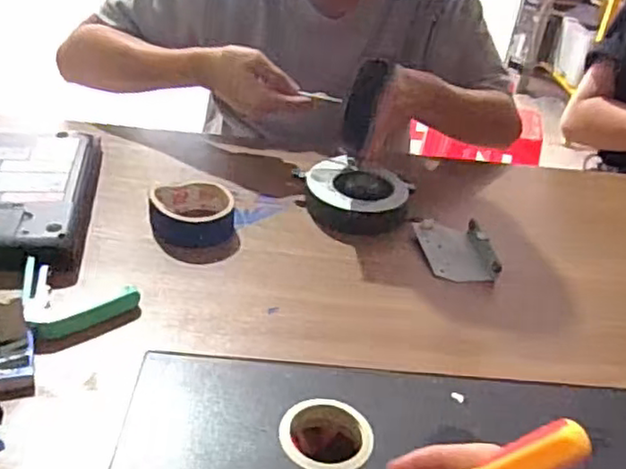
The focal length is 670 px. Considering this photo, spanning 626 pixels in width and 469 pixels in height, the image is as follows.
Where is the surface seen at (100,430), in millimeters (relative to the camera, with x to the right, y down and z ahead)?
(-153, 142, 482)

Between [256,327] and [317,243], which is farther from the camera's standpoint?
[317,243]

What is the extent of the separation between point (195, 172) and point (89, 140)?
13.2 centimetres

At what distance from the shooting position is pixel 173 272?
643 millimetres

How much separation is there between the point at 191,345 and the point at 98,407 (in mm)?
95

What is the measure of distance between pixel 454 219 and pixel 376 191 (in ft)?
0.312

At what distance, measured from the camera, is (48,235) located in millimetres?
618

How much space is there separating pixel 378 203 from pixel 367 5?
362mm

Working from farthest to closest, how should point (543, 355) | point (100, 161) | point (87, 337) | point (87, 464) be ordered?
1. point (100, 161)
2. point (543, 355)
3. point (87, 337)
4. point (87, 464)

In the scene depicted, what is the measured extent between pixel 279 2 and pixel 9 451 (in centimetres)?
72.0

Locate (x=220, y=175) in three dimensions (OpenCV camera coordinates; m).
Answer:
(-0.114, -0.072, 0.823)

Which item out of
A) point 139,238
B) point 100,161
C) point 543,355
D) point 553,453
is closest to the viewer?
point 553,453

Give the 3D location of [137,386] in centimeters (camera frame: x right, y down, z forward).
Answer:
(-13.7, 11.8, 52.1)

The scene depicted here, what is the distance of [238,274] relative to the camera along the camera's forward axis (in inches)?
25.67

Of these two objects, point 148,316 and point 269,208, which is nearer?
point 148,316

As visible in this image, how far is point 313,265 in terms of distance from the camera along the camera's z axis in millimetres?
674

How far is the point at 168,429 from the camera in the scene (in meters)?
0.494

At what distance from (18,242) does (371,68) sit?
1.812 feet

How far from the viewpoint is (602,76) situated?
3.593 feet

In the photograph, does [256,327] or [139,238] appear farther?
[139,238]

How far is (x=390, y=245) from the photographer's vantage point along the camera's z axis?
2.375ft

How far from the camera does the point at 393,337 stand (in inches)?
24.52

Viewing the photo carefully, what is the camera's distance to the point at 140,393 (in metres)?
0.515
